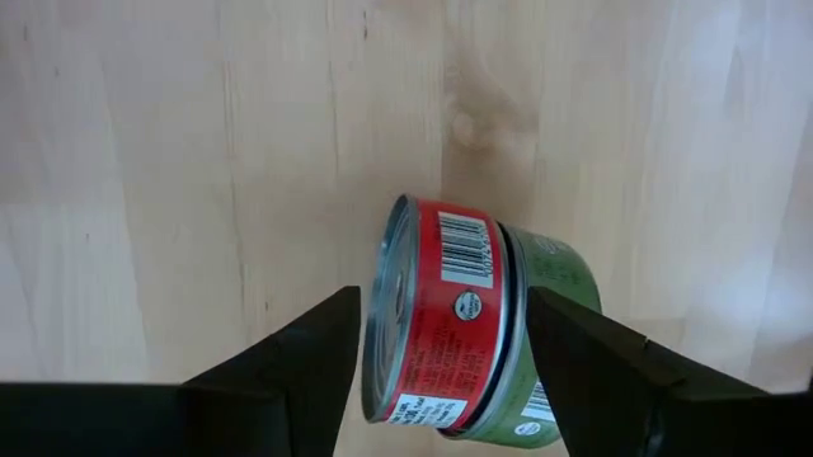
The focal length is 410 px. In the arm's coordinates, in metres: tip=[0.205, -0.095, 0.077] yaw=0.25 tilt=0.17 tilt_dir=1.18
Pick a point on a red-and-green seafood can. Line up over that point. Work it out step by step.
Red-and-green seafood can: at (464, 323)
Spot straight below the gripper: (444, 297)
Error right in the image ≈ 0.005 m
Error up in the image ≈ -0.008 m
Image right, in the arm's axes = (cos(yaw), sin(yaw)) = (cos(0.25), sin(0.25)) = (0.969, 0.247)
Image up, in the arm's axes = (-sin(yaw), cos(yaw)) = (-0.247, 0.969)
Move = error right * image right + error up * image up = 0.005 * (0.969, 0.247) + (-0.008) * (-0.247, 0.969) = (0.007, -0.007) m
Target = tip + move = (0.205, -0.095) + (0.007, -0.007) = (0.212, -0.102) m
Distance to move = sqrt(0.007^2 + (-0.007)^2) = 0.010 m
Lined up before moving (within 0.02 m)? 0.010 < 0.02, so yes
